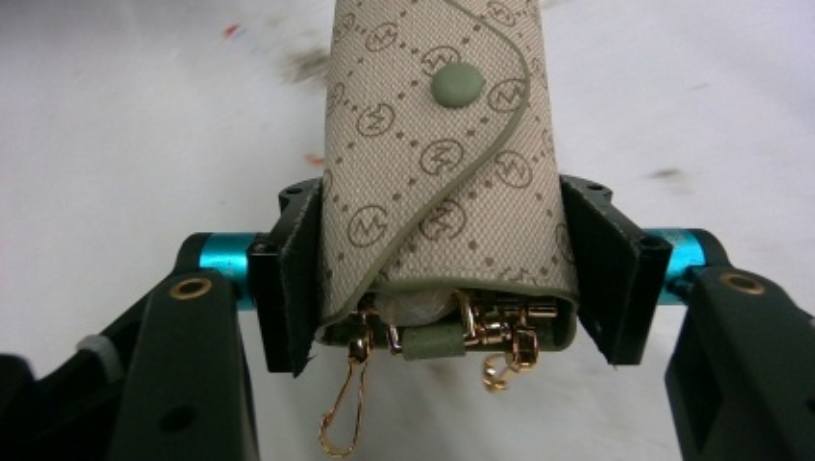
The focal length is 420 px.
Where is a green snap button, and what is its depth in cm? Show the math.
Position in the image: (456, 85)
Endpoints: (431, 84), (483, 84)
Size in pixels = 483 - 431 = 52 px
Actual size ≈ 1.1 cm
Depth = focal length · actual size / size in pixels = 420 · 1.1 / 52 = 8.9 cm
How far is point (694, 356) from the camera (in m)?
0.070
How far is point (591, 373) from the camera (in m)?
0.124
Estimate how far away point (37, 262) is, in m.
0.144
